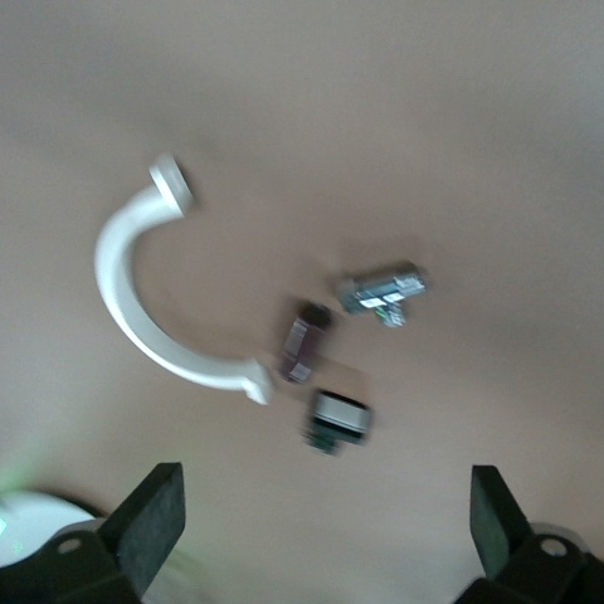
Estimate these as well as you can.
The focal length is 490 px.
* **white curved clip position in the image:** (125,307)
